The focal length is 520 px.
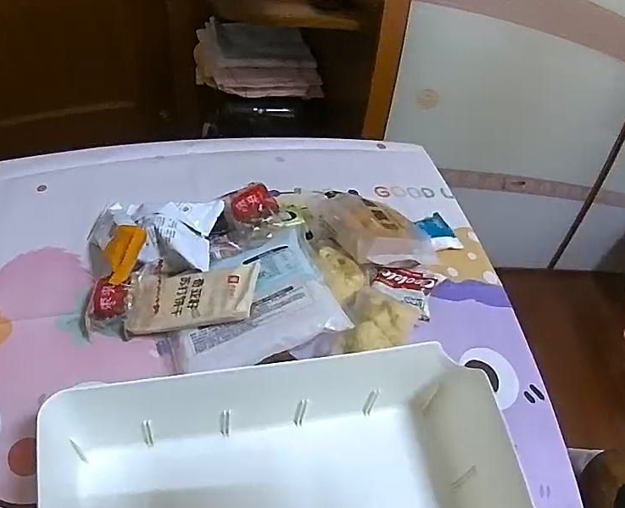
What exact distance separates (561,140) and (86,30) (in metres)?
1.342

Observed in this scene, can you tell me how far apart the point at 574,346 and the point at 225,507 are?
57.29 inches

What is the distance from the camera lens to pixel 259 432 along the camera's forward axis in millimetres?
388

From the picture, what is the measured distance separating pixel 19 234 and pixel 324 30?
96.8cm

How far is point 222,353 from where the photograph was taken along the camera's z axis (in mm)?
405

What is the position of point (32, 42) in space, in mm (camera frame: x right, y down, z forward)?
(-775, -699, 1346)

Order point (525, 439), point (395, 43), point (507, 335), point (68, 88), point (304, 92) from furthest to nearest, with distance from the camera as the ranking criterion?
point (68, 88) > point (304, 92) > point (395, 43) > point (507, 335) > point (525, 439)

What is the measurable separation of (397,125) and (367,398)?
2.802 ft

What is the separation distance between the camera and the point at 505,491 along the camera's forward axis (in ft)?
1.074

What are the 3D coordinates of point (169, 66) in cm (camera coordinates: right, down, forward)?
(-40.8, -61.2, 155.0)

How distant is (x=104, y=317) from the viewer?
41.8 centimetres

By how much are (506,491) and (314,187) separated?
0.404m

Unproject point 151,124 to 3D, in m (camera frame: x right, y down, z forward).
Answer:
(-0.511, -0.455, 1.676)

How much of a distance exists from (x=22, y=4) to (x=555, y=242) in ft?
5.689

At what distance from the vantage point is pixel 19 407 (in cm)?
36.8

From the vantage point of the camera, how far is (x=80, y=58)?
4.717 ft

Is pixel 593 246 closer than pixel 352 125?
No

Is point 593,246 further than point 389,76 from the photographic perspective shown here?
Yes

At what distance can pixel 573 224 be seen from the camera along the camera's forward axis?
151.7cm

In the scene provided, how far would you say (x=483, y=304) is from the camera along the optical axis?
0.538 m

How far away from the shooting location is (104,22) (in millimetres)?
1379

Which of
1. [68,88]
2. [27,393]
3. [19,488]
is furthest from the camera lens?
[68,88]

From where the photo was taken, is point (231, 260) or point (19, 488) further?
point (231, 260)
